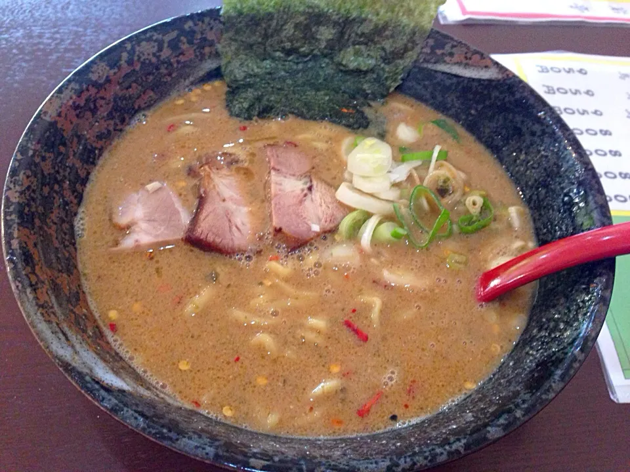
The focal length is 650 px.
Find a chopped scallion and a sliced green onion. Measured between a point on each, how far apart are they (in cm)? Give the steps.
Chopped scallion: pixel (424, 208), depth: about 25.1 cm
Sliced green onion: pixel (416, 229), depth: about 24.6 cm
Offset in the image plane: about 0.9 cm
Depth offset = 25.1 - 24.6 = 0.5 cm
Distance = sqrt(offset in the image plane^2 + depth offset^2) = sqrt(0.9^2 + 0.5^2) = 1.0 cm
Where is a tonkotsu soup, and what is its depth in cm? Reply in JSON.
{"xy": [303, 262], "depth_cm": 23.5}
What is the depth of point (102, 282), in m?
0.223
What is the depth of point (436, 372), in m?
0.214
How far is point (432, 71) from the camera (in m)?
0.273
